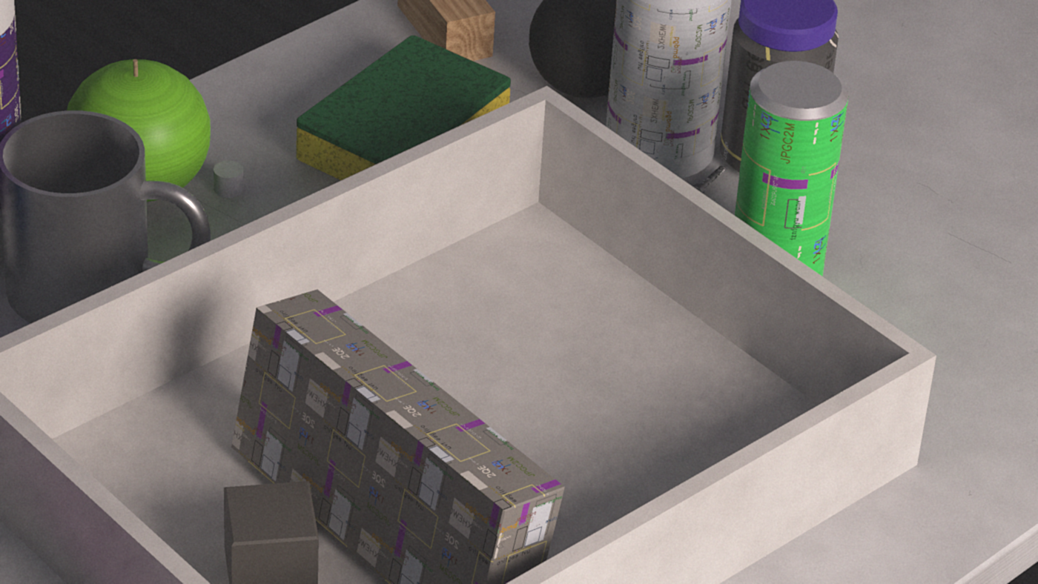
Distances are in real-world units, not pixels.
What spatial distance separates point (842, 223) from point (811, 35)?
11.4 centimetres

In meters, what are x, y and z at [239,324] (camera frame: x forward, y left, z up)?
(1.663, 0.150, -0.017)

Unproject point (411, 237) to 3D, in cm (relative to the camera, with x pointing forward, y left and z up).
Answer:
(172.7, 6.0, 3.0)

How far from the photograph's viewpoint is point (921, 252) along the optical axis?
1.776m

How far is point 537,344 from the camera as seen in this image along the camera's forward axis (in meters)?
1.689

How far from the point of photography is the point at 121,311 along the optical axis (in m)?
1.594

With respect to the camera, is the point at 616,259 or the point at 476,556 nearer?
the point at 476,556

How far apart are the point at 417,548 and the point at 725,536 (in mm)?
155

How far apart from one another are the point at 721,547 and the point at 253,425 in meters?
0.246

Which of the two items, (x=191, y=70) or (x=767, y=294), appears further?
(x=191, y=70)

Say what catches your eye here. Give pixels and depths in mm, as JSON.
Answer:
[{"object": "box", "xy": [388, 453], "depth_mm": 1503}, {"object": "bolt", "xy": [709, 179], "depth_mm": 1811}]

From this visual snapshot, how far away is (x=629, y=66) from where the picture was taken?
1780 millimetres

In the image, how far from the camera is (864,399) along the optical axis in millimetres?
1558

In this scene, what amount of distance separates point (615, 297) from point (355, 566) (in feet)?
0.855

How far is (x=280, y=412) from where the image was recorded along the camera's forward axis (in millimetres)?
1560

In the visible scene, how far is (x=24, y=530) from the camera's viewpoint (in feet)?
5.065

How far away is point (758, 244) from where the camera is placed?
1651 mm

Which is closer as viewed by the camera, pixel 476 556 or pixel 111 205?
pixel 476 556
